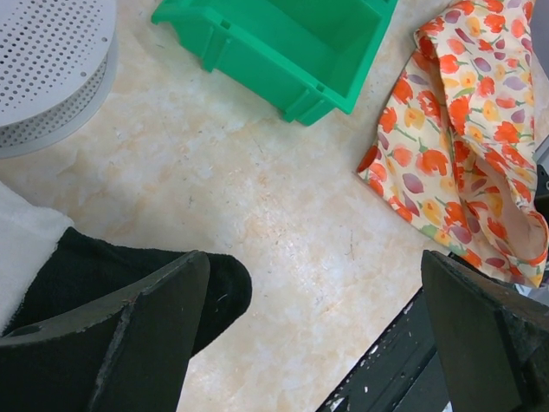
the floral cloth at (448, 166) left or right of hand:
Right.
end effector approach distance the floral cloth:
24.9 cm.
